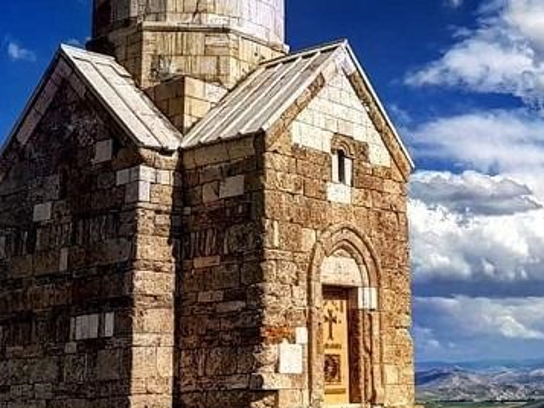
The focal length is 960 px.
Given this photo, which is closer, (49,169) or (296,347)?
(296,347)

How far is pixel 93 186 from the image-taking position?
16.9 meters

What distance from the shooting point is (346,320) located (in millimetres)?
16325

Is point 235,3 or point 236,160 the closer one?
point 236,160

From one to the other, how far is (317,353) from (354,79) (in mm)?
4952

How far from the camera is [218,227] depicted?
1556 centimetres

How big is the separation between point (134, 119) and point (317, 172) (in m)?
3.34

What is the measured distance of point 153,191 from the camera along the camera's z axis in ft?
52.7

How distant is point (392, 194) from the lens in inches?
684

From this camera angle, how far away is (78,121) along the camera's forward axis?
1756 centimetres

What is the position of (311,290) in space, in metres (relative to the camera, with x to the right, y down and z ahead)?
(0.64, 1.36, 15.47)

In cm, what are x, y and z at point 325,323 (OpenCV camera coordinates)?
(89, 196, 1602)

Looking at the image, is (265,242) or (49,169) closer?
(265,242)

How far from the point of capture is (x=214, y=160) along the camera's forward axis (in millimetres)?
15849

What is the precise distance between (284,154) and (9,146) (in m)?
6.25

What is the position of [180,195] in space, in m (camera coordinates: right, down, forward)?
(-1.49, -0.15, 16.31)

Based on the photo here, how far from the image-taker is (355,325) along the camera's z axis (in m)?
16.3

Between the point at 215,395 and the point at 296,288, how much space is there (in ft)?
6.55

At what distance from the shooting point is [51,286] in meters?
17.3

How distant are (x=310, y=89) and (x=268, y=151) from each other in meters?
1.57

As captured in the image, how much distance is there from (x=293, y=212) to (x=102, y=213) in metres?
3.35
